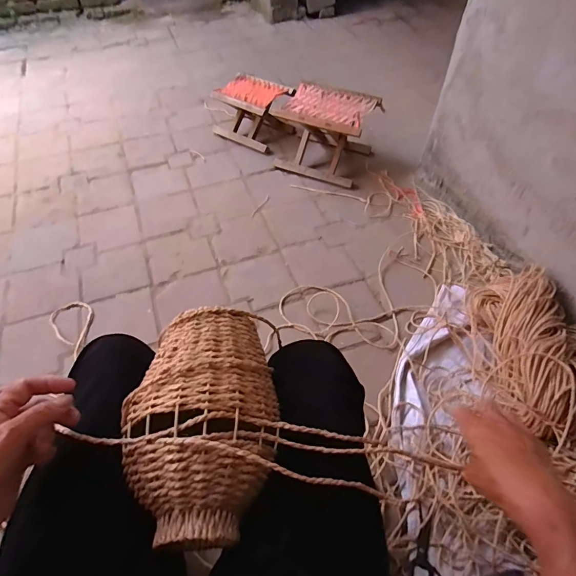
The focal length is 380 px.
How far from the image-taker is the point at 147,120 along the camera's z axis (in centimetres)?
175.9

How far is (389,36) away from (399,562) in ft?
8.99

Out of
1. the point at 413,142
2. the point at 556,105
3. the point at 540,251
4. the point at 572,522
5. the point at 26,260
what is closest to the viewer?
the point at 572,522

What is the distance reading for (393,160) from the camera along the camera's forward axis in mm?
1587

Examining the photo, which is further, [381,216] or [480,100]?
[381,216]

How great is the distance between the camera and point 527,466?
0.33 m

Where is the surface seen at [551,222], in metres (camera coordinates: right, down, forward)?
(0.718, -0.178, 1.046)

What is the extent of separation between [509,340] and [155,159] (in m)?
1.42

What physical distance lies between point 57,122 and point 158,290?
3.905 ft

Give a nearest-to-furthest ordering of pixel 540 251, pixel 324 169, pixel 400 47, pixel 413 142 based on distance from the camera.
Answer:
1. pixel 540 251
2. pixel 324 169
3. pixel 413 142
4. pixel 400 47

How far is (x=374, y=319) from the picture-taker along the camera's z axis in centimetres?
109.8

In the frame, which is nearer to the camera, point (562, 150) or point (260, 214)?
point (562, 150)

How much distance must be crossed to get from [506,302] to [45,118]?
203.7 centimetres

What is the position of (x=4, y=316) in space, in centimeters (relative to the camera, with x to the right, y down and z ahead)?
(-79.3, 8.0, 107.6)

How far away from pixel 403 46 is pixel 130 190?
1.90 metres

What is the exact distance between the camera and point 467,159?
1260 mm

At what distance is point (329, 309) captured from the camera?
1083 mm

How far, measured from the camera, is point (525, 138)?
40.98 inches

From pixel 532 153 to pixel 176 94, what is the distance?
1657mm

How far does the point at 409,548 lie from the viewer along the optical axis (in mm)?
759

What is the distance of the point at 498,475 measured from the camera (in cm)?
33.9

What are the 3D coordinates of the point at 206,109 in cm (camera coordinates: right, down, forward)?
(-37.9, -83.0, 179.0)

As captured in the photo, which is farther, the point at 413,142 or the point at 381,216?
the point at 413,142
